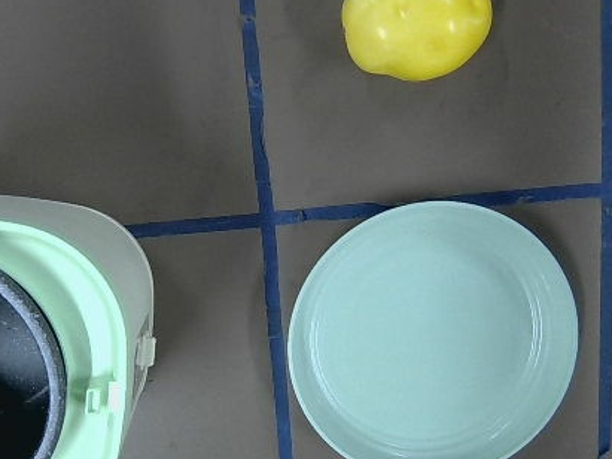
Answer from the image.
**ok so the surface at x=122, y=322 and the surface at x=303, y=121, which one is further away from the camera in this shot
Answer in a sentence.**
My answer is the surface at x=303, y=121.

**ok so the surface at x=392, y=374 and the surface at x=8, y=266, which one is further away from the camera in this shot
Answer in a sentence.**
My answer is the surface at x=392, y=374.

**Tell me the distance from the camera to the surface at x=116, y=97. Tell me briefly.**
Estimated at 0.464 metres.

